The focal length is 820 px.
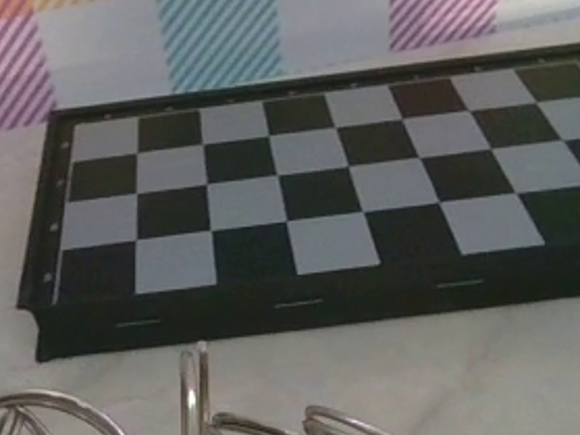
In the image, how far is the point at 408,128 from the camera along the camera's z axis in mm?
488

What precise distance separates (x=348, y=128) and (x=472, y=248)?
120mm

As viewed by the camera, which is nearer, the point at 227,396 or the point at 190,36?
the point at 227,396

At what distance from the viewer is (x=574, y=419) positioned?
0.38 m

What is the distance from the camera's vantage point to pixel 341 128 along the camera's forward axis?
19.36 inches

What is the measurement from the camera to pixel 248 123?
1.646 ft

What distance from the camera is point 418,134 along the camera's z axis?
48.4cm

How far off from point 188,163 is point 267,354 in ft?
0.41

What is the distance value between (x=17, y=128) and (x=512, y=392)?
15.40 inches

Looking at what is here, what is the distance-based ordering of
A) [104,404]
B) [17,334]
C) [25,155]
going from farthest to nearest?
1. [25,155]
2. [17,334]
3. [104,404]

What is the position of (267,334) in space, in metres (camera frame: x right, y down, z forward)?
(-0.013, 0.060, 0.423)

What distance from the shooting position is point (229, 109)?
1.691 ft

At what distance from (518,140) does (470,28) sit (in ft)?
0.73

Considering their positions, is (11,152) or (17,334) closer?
(17,334)

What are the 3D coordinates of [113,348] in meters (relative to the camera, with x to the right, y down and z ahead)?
(-0.091, 0.068, 0.415)

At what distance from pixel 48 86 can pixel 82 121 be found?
0.10 m

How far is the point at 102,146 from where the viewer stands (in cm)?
49.2

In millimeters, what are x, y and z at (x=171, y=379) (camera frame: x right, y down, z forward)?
(-59, 80, 402)

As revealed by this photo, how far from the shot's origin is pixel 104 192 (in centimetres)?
45.7

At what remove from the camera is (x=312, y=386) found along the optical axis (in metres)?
0.40

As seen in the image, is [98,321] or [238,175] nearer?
[98,321]

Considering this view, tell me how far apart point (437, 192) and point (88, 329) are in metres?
0.20

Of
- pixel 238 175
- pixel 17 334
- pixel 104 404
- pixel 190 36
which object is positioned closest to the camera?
pixel 104 404
